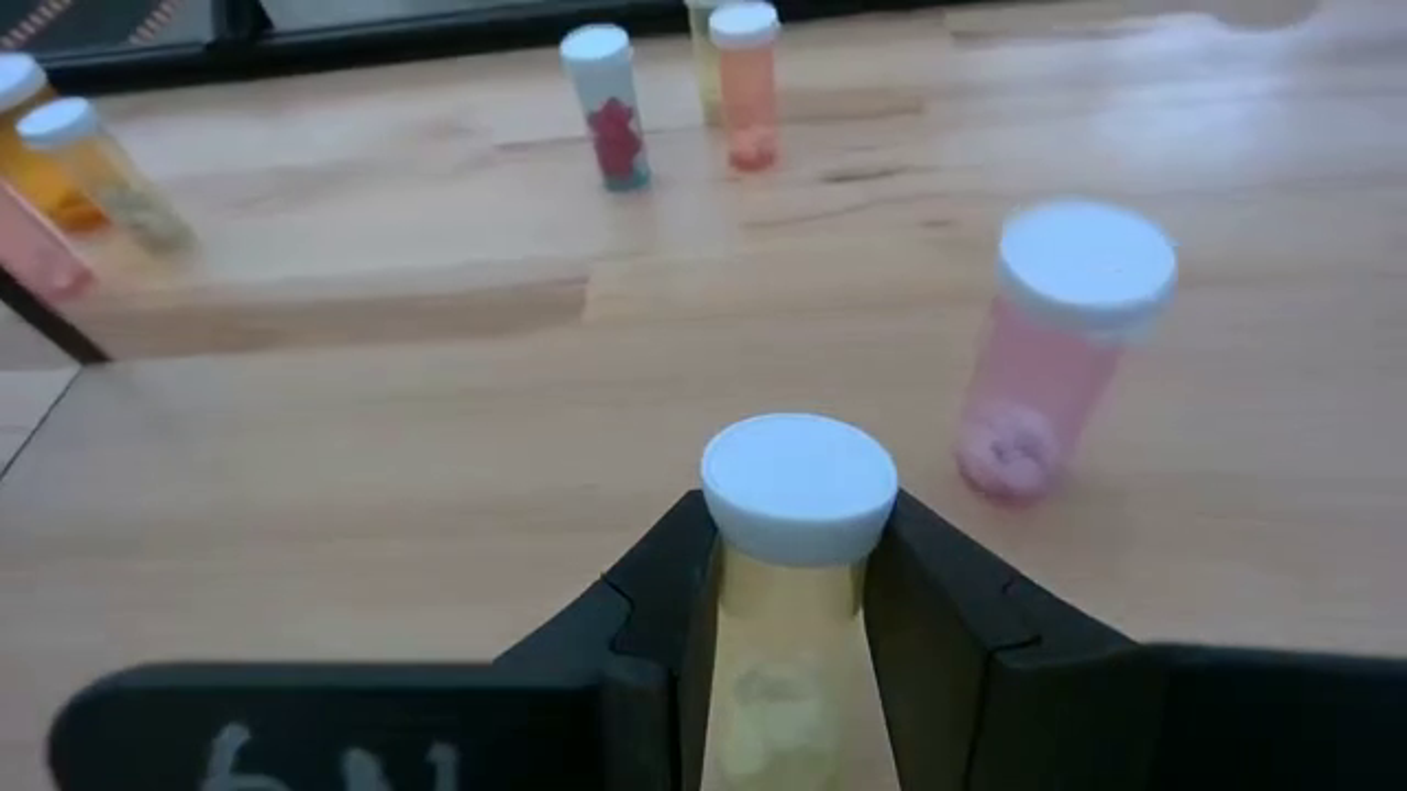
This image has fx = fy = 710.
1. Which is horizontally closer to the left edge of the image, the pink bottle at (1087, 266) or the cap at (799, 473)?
the cap
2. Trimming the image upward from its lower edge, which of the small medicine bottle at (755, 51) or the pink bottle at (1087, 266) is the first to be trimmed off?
the pink bottle
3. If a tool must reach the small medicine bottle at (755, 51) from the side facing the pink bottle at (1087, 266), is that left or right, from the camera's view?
right
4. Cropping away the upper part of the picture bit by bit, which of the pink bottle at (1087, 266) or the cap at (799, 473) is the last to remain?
the cap
